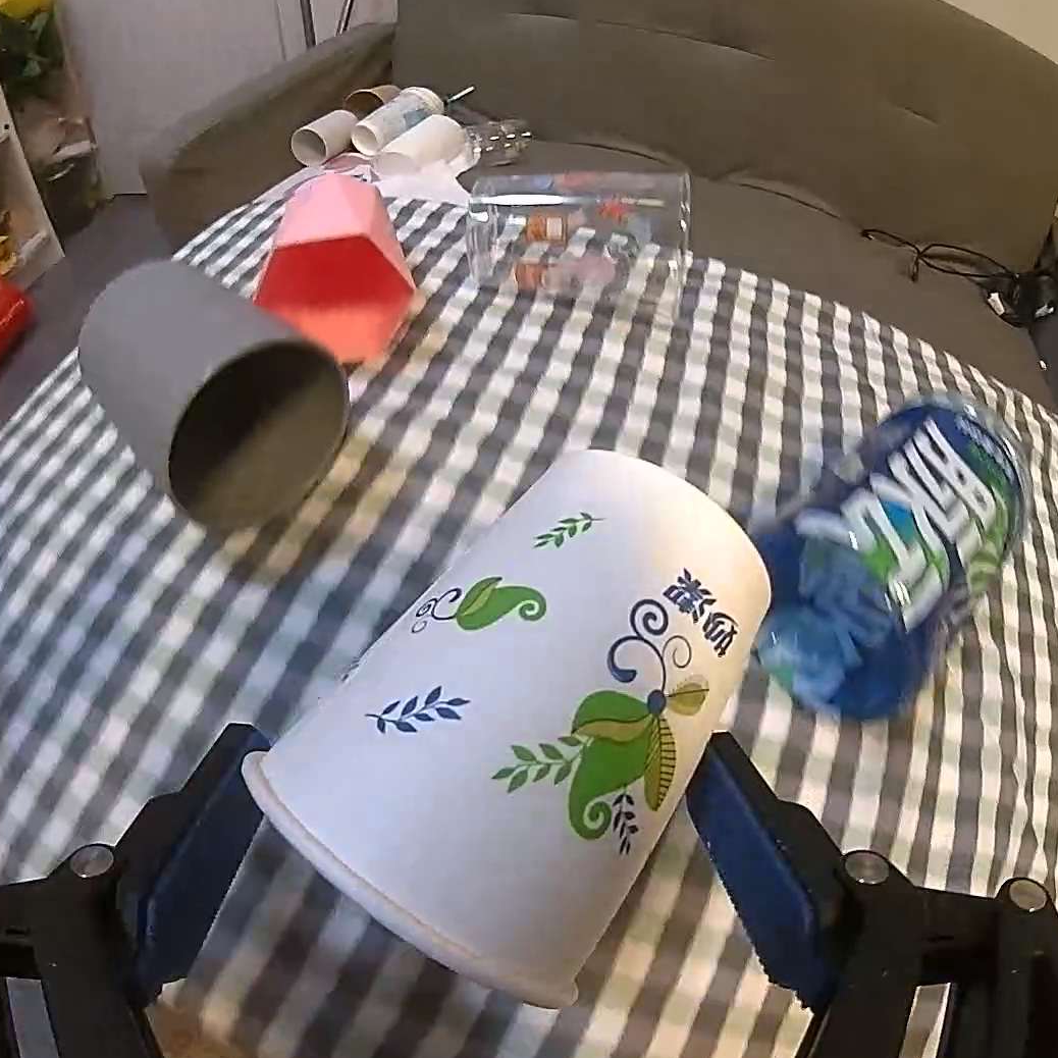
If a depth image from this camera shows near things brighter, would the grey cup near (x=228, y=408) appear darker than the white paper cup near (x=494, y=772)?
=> Yes.
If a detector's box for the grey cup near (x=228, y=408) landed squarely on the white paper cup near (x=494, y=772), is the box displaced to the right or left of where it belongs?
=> Right.
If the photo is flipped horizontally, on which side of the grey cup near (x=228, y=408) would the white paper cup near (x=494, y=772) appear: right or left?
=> Left.
